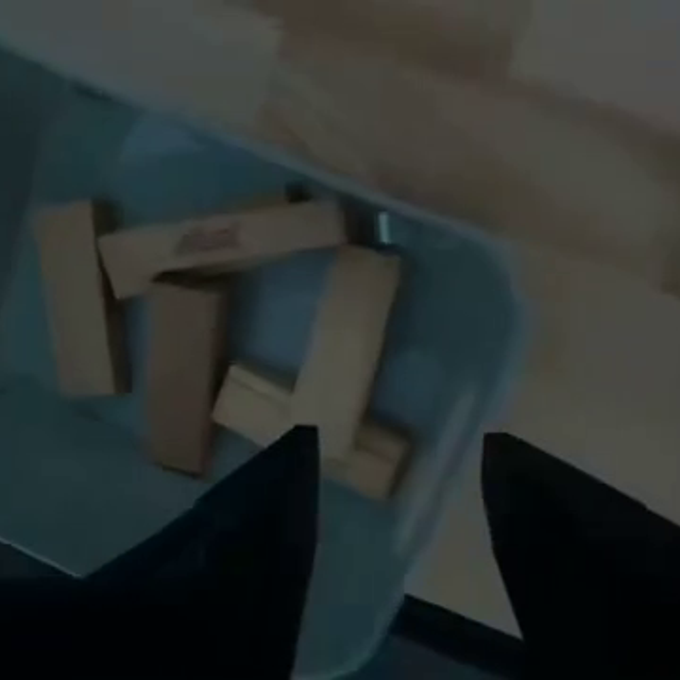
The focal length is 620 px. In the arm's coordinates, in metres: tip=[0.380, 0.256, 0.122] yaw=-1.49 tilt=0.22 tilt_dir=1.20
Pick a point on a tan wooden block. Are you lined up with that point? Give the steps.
Tan wooden block: pixel (82, 308)
Where the gripper would land: (444, 307)
Offset right in the image ≈ -0.138 m
Offset up in the image ≈ -0.003 m
Image right, in the arm's axes = (cos(yaw), sin(yaw)) = (cos(-1.49), sin(-1.49)) = (0.081, -0.997)
Image up, in the arm's axes = (-sin(yaw), cos(yaw)) = (0.997, 0.081)
Move = offset right × image right + offset up × image up = -0.138 × (0.081, -0.997) + (-0.003) × (0.997, 0.081) = (-0.014, 0.137) m
Target = tip + move = (0.380, 0.256) + (-0.014, 0.137) = (0.366, 0.393) m
Length of the move = √((-0.014)² + 0.137²) = 0.138 m
Lined up (within 0.02 m)? 0.138 ≥ 0.02, so no
